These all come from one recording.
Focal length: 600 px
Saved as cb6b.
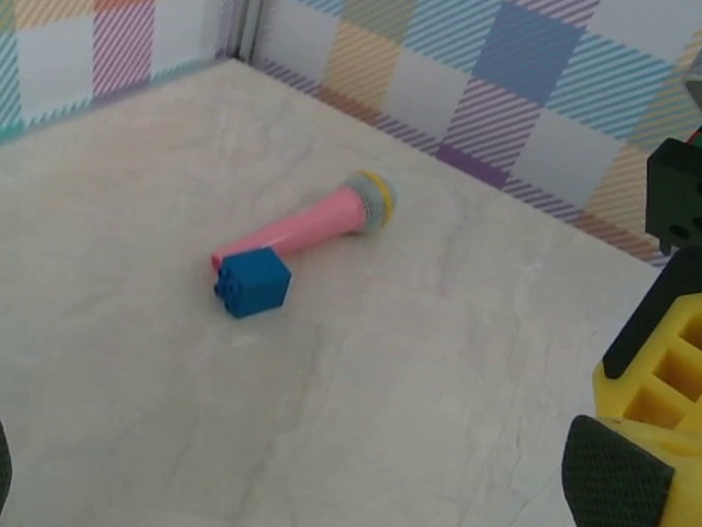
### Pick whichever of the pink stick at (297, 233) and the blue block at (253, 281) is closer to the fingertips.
The blue block

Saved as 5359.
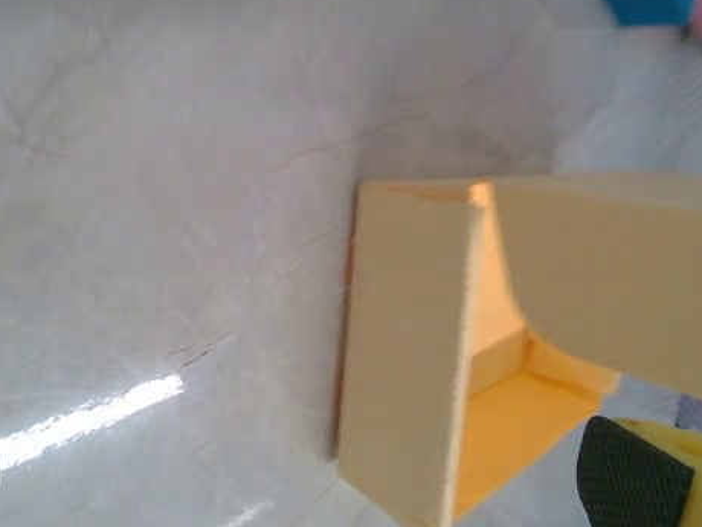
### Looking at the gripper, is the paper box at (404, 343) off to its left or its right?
Right

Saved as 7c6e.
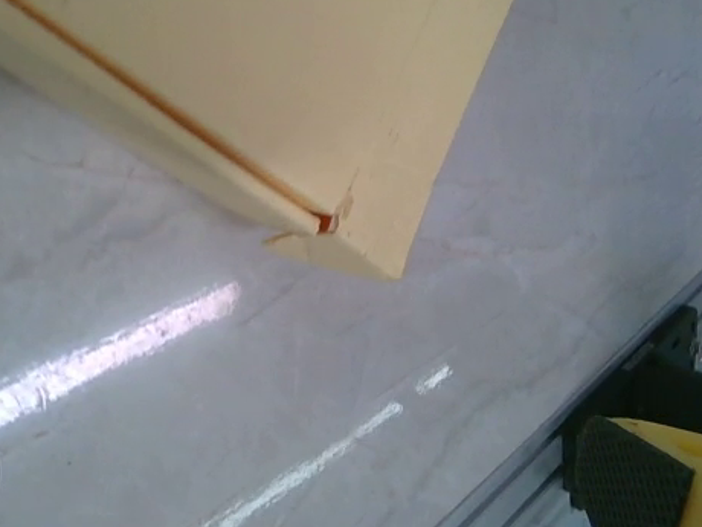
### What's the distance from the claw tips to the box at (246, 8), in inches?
~3.7 inches

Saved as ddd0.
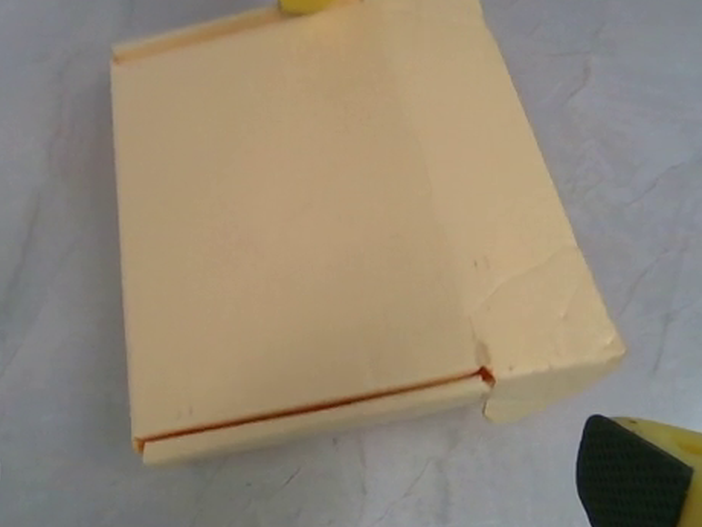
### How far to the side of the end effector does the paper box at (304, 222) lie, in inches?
0.3 inches to the right

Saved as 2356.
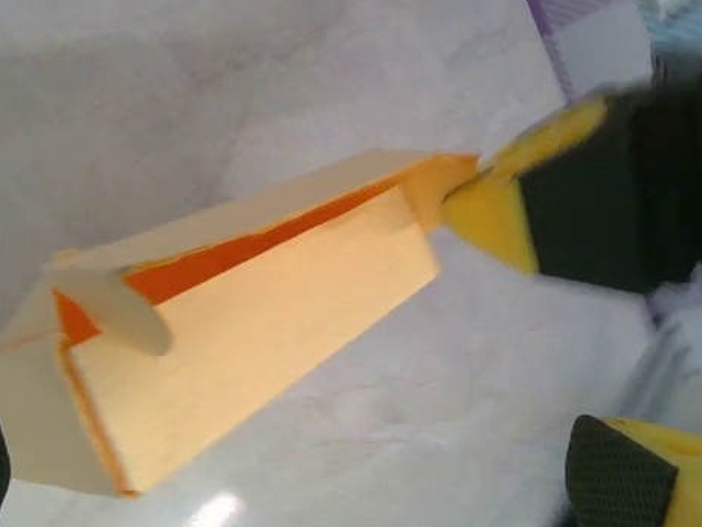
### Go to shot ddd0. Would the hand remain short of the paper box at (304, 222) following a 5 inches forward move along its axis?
Nope

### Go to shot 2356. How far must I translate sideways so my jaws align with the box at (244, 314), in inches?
0.4 inches to the left

